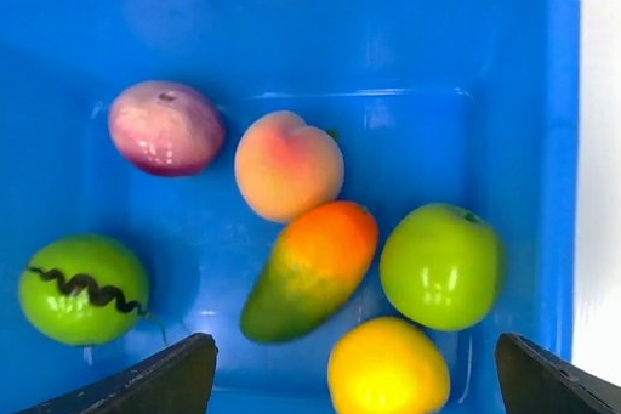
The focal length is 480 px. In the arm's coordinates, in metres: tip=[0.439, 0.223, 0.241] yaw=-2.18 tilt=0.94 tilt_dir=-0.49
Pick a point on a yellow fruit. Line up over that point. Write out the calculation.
Yellow fruit: at (388, 375)
Where the gripper would land: (395, 321)
Error right in the picture ≈ -0.002 m
Error up in the picture ≈ -0.032 m
Picture right, in the arm's axes = (cos(yaw), sin(yaw)) = (cos(-2.18), sin(-2.18)) = (-0.572, -0.820)
Picture up, in the arm's axes = (-sin(yaw), cos(yaw)) = (0.820, -0.572)
Move = error right * picture right + error up * picture up = -0.002 * (-0.572, -0.820) + (-0.032) * (0.820, -0.572) = (-0.025, 0.020) m
Goal = tip + move = (0.439, 0.223) + (-0.025, 0.020) = (0.414, 0.243) m
Length of the move = sqrt((-0.025)^2 + 0.020^2) = 0.032 m
Lined up to begin with (within 0.02 m)? 0.032 >= 0.02, so no
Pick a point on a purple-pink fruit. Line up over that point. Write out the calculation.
Purple-pink fruit: at (167, 128)
Where the gripper would land: (395, 321)
Error right in the picture ≈ -0.156 m
Error up in the picture ≈ 0.130 m
Picture right, in the arm's axes = (cos(yaw), sin(yaw)) = (cos(-2.18), sin(-2.18)) = (-0.572, -0.820)
Picture up, in the arm's axes = (-sin(yaw), cos(yaw)) = (0.820, -0.572)
Move = error right * picture right + error up * picture up = -0.156 * (-0.572, -0.820) + 0.130 * (0.820, -0.572) = (0.196, 0.054) m
Goal = tip + move = (0.439, 0.223) + (0.196, 0.054) = (0.635, 0.277) m
Length of the move = sqrt(0.196^2 + 0.054^2) = 0.203 m
Lined up to begin with (within 0.02 m)? 0.203 >= 0.02, so no
